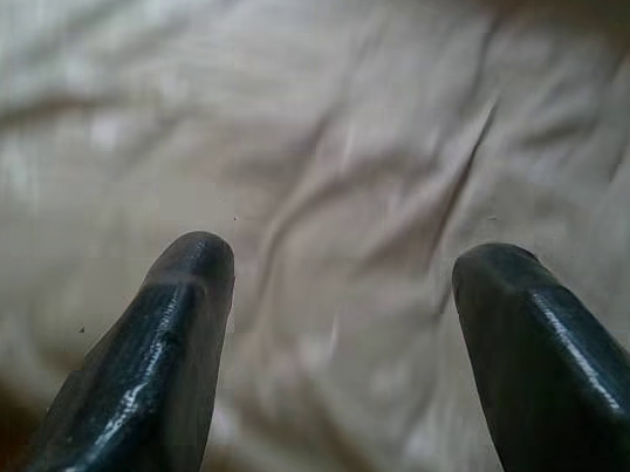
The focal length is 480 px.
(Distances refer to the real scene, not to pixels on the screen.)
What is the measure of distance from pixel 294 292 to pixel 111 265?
147mm

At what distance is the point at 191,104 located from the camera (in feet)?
1.49

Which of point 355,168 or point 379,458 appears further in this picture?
point 355,168

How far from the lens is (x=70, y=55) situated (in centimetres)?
48.5

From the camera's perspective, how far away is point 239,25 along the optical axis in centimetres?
52.4

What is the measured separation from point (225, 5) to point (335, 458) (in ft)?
1.61

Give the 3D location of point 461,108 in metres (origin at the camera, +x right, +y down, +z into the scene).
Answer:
(0.145, -0.127, 0.465)

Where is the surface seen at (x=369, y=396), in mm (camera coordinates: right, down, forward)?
(37, 111, 321)

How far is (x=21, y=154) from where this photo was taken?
1.383ft

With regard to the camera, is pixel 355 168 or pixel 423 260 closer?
pixel 423 260

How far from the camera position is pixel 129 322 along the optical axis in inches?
2.60

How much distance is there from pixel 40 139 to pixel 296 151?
23.9 centimetres

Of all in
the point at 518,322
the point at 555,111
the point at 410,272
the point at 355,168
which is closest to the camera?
the point at 518,322

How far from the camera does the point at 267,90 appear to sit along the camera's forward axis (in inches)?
18.39

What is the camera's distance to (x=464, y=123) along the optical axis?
45.2 centimetres

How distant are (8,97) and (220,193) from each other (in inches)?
9.56

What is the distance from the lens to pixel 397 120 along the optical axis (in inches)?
17.78

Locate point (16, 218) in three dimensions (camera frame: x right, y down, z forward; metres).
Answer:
(-0.251, -0.015, 0.388)

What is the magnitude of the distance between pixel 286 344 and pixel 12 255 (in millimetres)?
233

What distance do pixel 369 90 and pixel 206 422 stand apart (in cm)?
43.8

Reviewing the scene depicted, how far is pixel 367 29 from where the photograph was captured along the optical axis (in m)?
0.53

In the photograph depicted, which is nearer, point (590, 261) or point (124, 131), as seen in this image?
point (590, 261)

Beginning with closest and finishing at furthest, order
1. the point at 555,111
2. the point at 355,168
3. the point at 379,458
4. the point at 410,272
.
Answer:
the point at 379,458 < the point at 410,272 < the point at 355,168 < the point at 555,111
